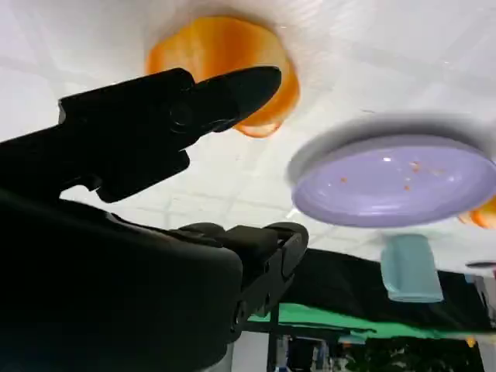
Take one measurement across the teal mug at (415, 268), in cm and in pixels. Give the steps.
True size ≈ 8.5 cm
Opposite edges: (382, 276), (435, 264)
Apparent size = √((435 - 382)² + (276 - 264)²) = 54 px
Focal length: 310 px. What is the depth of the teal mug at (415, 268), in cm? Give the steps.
Distance = focal length · true size / apparent size = 310 · 8.5 / 54 = 48.8 cm
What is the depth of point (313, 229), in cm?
49.8
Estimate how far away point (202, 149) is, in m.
0.299
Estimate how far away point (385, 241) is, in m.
0.533
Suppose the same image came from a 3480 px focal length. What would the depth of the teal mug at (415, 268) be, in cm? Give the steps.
Distance = focal length · true size / apparent size = 3480 · 8.5 / 54 = 547.8 cm
